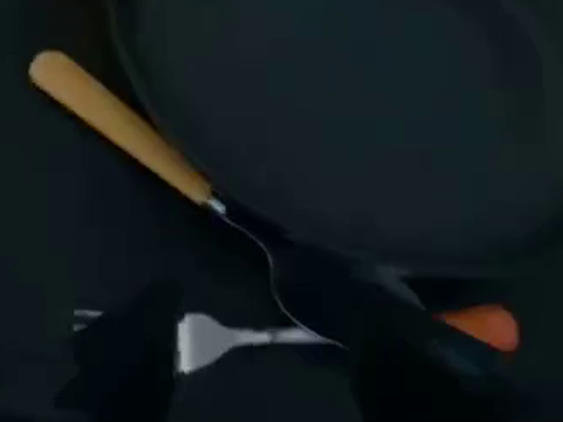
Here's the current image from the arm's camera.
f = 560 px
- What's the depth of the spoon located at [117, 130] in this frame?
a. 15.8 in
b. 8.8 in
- b. 8.8 in
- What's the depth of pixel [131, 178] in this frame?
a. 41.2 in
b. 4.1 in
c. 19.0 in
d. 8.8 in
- d. 8.8 in
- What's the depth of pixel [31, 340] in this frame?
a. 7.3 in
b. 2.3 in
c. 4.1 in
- a. 7.3 in
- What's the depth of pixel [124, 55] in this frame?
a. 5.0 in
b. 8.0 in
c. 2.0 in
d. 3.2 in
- b. 8.0 in
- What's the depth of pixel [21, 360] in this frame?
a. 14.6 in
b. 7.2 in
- b. 7.2 in
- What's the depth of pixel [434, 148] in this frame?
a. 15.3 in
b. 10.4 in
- b. 10.4 in
